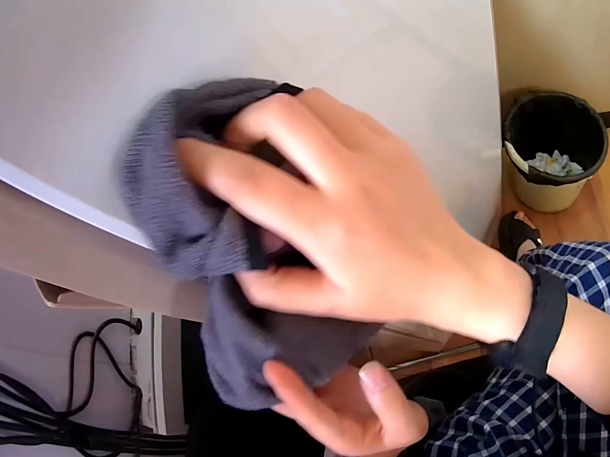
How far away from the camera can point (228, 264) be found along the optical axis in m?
0.126

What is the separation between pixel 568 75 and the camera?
2.318 ft

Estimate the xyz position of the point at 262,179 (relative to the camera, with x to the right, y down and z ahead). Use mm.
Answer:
(-15, -17, 126)

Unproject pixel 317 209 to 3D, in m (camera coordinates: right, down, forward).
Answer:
(0.004, -0.006, 0.126)

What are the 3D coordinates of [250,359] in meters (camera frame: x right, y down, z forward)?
(-0.024, 0.053, 0.143)

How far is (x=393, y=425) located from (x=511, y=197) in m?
1.024

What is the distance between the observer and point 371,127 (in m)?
0.149

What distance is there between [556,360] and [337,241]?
0.518ft

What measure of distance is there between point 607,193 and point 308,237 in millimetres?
1169

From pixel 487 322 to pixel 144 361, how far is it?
17.93 inches

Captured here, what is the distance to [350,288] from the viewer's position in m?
0.140

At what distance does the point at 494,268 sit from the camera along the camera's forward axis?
15.5 cm

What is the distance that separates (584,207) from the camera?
34.45 inches

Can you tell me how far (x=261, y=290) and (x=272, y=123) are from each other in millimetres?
66

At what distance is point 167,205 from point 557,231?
1134 mm

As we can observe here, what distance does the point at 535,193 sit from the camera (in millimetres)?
914

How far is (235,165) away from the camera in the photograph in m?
0.124

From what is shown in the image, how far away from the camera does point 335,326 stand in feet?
0.549
